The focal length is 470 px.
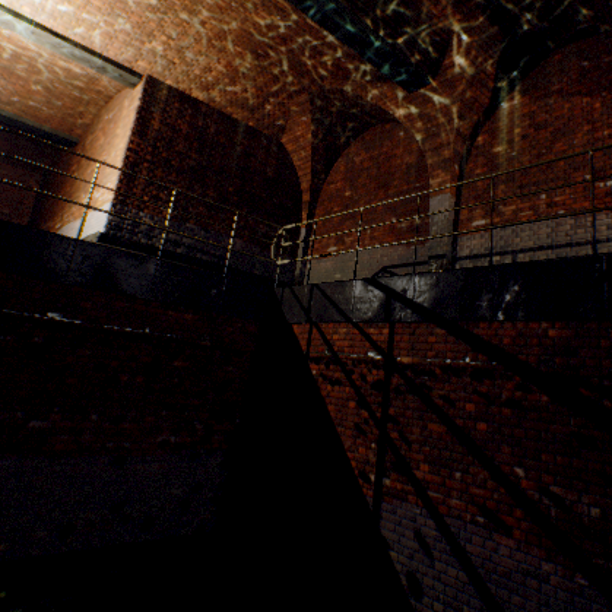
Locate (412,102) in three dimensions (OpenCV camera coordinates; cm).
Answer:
(226, -429, 921)

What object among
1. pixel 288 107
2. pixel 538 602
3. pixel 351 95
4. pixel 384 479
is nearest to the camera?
pixel 538 602

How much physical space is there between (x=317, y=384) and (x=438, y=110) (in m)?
5.89

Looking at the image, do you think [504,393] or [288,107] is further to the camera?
[288,107]

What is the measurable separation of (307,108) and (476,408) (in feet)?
27.2

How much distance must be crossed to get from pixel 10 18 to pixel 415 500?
10.9 meters

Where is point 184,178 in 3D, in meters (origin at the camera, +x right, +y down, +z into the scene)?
(-2.74, -2.95, 10.75)

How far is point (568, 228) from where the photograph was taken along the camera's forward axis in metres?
7.18

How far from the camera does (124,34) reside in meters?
9.22

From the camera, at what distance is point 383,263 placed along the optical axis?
10370mm

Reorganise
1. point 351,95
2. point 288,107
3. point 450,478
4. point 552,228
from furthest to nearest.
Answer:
point 288,107, point 351,95, point 552,228, point 450,478

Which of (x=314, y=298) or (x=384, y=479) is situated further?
(x=314, y=298)

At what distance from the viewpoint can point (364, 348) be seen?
7.25 metres

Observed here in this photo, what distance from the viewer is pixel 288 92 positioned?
10.6 m

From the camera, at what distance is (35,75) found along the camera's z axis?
11618 mm

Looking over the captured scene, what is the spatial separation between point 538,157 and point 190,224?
24.5 ft

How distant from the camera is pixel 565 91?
752 centimetres

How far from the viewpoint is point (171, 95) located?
10551mm

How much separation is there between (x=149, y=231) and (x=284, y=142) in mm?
4465

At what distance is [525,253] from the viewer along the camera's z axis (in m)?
7.72

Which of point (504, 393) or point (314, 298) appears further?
point (314, 298)

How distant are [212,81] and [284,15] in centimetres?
305

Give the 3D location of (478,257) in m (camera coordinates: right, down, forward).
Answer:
(3.25, -0.91, 8.44)
